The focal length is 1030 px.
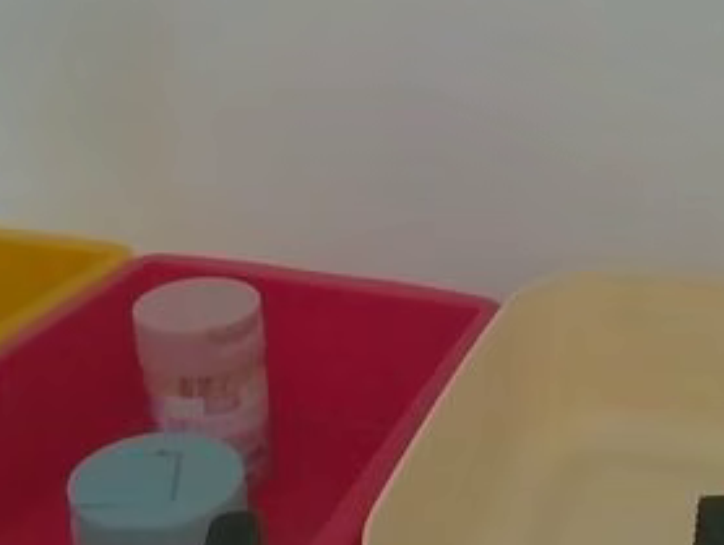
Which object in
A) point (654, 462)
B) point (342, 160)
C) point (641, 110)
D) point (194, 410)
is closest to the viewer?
point (194, 410)

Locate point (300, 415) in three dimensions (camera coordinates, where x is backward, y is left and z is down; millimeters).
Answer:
(-467, 27, 65)

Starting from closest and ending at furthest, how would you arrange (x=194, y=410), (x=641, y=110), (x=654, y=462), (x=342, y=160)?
1. (x=194, y=410)
2. (x=654, y=462)
3. (x=641, y=110)
4. (x=342, y=160)

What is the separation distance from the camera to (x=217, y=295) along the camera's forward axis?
40.8cm

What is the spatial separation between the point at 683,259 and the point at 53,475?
0.30 meters

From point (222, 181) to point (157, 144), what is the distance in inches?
1.67

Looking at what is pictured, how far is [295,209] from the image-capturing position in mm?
557

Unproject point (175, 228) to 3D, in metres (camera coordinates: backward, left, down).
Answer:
(-0.592, 0.104, -0.025)

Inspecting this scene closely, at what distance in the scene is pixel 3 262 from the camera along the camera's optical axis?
1.688ft

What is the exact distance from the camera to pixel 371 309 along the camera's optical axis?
1.439ft

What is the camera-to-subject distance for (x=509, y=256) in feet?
1.71

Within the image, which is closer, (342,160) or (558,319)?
(558,319)

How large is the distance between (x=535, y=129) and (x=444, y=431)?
0.20 metres

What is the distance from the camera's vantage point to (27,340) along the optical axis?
409 mm

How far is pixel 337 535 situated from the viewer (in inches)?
11.34

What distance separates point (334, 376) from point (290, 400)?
26mm

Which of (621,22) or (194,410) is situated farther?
(621,22)

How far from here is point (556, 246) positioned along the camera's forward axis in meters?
0.51

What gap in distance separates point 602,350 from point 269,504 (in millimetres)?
157

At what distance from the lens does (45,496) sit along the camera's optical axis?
0.42 metres

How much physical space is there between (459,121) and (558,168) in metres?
0.05

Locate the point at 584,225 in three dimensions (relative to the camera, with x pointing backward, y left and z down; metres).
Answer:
(-0.499, -0.110, -0.023)
